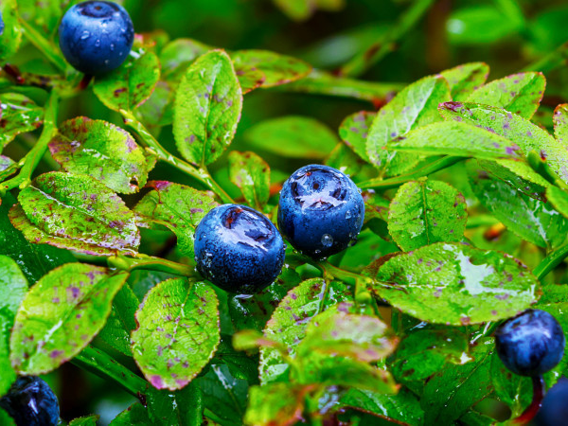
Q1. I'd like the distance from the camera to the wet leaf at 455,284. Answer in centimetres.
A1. around 9.3 centimetres

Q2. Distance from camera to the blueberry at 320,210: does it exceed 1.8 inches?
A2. yes

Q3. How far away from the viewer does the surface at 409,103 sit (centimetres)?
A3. around 11.7 centimetres

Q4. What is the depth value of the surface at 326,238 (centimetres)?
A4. around 10.0 centimetres

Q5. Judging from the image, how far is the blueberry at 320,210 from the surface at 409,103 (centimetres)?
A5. around 2.5 centimetres

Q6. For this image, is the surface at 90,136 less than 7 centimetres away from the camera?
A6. no

